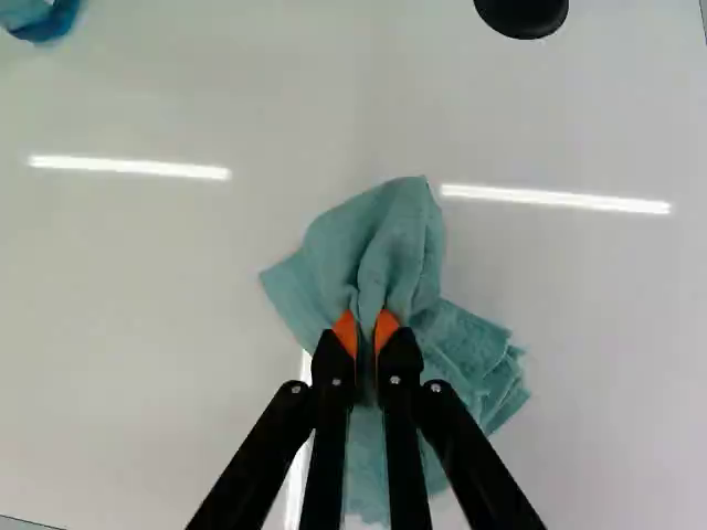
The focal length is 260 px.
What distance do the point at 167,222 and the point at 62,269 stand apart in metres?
0.091

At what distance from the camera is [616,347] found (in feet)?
0.695

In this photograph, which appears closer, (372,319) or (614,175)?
(372,319)

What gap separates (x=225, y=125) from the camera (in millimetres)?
220

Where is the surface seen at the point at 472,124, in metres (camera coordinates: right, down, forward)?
(0.093, -0.130, 0.226)

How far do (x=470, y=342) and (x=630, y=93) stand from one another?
26.9 cm

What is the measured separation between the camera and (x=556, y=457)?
0.676 ft

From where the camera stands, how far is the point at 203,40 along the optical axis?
0.220 metres

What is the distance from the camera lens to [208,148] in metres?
0.217

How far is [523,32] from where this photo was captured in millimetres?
231

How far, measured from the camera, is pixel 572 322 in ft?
0.701

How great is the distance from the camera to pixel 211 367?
0.206 m

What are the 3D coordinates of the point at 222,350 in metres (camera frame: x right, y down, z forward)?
(-0.112, 0.060, 0.208)

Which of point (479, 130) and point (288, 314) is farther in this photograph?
point (479, 130)

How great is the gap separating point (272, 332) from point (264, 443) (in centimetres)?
11.9

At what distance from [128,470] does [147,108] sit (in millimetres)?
287

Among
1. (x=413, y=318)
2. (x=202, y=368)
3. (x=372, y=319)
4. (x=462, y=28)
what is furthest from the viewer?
(x=462, y=28)

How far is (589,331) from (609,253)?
0.223ft

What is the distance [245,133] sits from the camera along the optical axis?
22.1 cm

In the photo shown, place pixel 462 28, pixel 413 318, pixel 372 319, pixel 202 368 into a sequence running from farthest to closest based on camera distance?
pixel 462 28 > pixel 202 368 > pixel 413 318 > pixel 372 319

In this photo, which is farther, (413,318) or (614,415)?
(614,415)

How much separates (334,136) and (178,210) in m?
0.141

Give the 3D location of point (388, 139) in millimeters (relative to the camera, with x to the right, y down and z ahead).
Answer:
(21, -115, 225)
